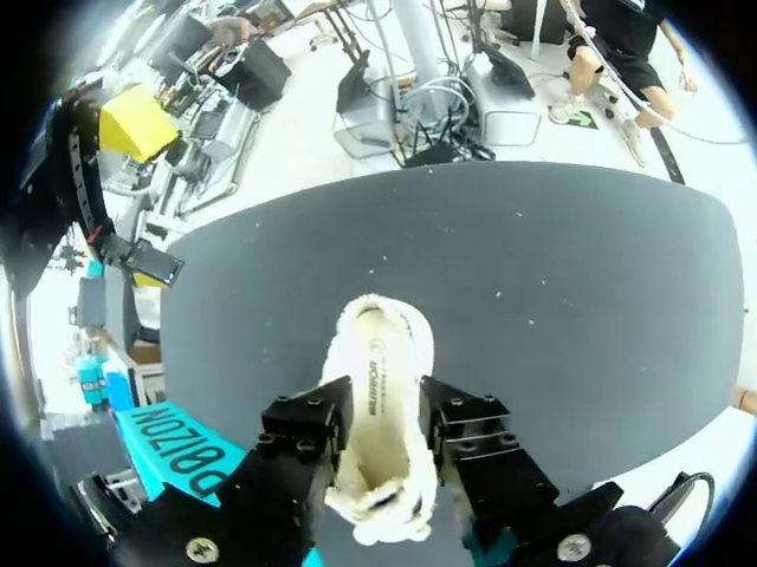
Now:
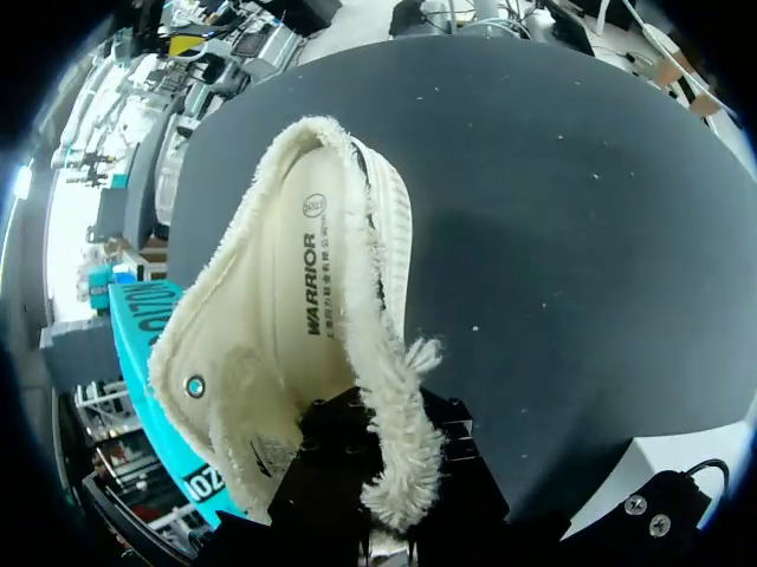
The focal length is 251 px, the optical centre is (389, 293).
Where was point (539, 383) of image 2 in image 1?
hidden
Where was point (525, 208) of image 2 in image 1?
[467, 371]
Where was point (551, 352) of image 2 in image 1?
hidden
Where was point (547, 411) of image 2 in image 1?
hidden
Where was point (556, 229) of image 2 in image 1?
[494, 381]
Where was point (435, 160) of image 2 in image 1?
hidden
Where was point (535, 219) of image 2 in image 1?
[476, 378]
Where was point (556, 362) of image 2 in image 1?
hidden
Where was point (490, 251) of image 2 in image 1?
hidden
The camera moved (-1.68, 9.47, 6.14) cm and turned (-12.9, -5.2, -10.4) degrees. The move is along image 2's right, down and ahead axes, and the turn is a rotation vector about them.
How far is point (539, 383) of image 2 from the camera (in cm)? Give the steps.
In image 1: hidden, so can't triangulate
Depth ≈ 15.4 cm
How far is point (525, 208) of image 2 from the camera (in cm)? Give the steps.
In image 1: (467, 371)
Lens distortion: too large to triangulate
Depth ≈ 14.9 cm
